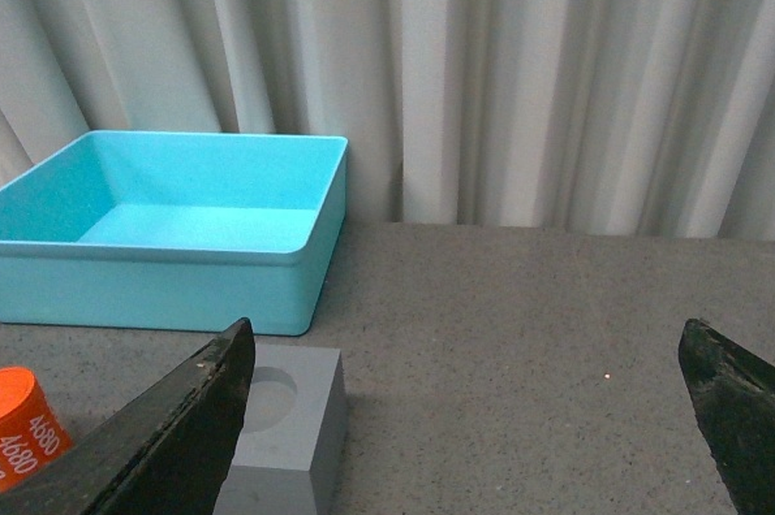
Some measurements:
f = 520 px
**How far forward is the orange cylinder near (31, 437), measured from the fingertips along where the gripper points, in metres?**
0.131 metres more.

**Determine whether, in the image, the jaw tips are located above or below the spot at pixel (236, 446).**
In the image, the jaw tips are above the spot at pixel (236, 446).

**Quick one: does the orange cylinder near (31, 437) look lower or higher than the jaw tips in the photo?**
In the photo, the orange cylinder near (31, 437) appears lower than the jaw tips.

